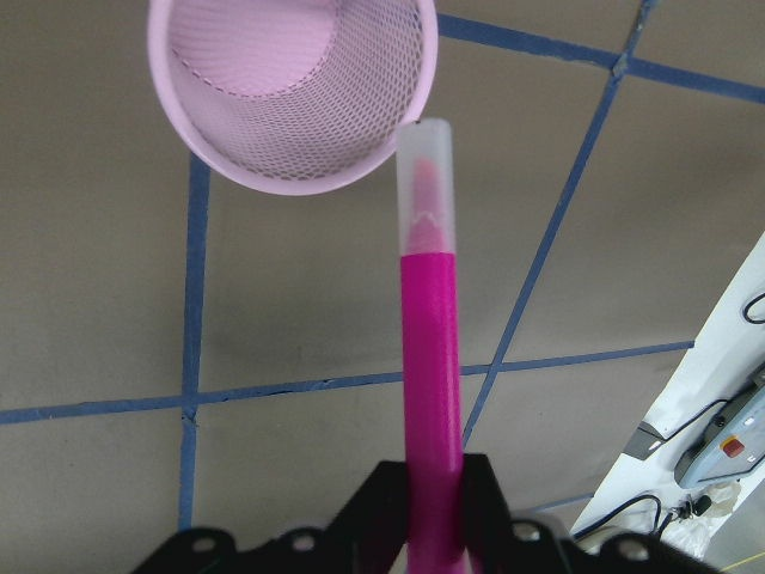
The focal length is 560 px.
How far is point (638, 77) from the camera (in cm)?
34.5
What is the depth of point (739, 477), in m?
0.991
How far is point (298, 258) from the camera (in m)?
0.330
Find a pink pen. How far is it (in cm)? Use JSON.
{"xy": [423, 144], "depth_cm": 15.3}
